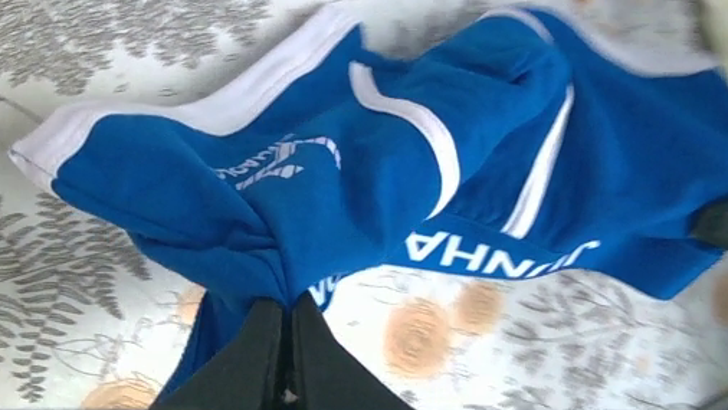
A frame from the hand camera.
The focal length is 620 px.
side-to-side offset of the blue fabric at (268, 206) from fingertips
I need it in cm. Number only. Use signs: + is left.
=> 0.6
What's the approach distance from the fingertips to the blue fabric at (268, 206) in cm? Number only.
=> 2.9
